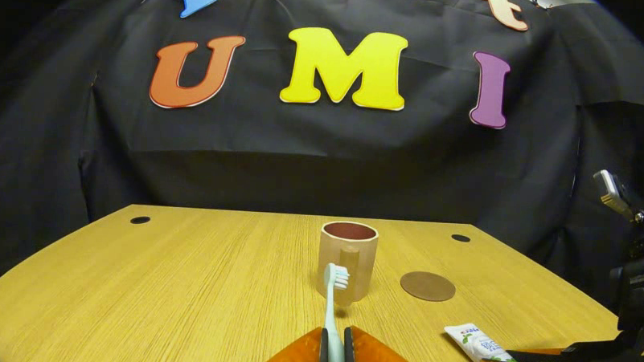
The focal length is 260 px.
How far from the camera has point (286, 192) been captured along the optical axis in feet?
2.20

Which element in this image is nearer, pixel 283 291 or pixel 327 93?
pixel 283 291

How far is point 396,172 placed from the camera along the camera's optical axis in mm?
669

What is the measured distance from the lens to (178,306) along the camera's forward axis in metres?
0.23

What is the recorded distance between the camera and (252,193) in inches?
26.25

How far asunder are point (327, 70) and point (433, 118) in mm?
320

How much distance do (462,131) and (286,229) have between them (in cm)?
56.9

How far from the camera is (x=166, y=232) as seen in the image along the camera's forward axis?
1.501 feet

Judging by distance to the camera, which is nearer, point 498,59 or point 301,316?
point 301,316

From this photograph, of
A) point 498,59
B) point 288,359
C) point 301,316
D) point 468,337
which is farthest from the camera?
point 498,59

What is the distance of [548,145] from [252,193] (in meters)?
0.95

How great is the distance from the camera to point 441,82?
2.094 ft

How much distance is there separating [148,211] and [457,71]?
3.206 ft

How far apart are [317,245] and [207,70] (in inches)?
24.71

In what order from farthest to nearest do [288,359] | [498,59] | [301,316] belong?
[498,59] → [301,316] → [288,359]

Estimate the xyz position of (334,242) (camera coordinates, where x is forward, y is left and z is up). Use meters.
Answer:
(0.281, -0.013, -0.078)

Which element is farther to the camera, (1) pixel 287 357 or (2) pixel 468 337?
(2) pixel 468 337

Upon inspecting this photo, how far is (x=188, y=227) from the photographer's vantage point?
49.8cm

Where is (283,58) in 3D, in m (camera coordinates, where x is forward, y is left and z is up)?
(0.642, 0.110, 0.397)

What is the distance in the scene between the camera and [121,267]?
0.29 m

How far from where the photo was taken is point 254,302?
0.27 metres

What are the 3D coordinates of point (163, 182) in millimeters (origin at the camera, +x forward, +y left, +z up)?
(643, 455, 16)

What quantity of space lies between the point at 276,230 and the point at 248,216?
0.12 metres
